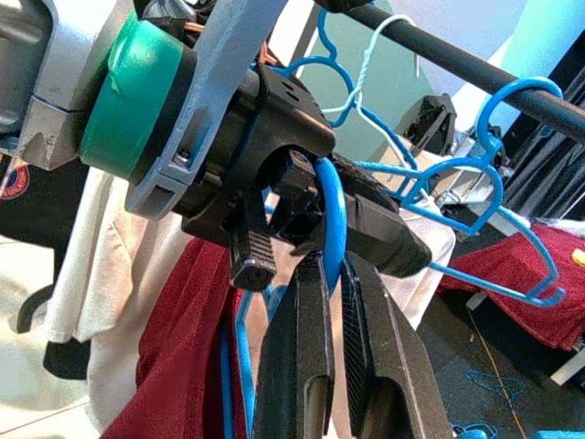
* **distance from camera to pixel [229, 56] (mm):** 94
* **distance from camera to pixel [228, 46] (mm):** 92
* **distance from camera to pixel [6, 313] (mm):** 865
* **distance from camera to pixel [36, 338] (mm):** 858
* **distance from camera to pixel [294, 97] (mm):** 128
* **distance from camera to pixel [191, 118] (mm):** 101
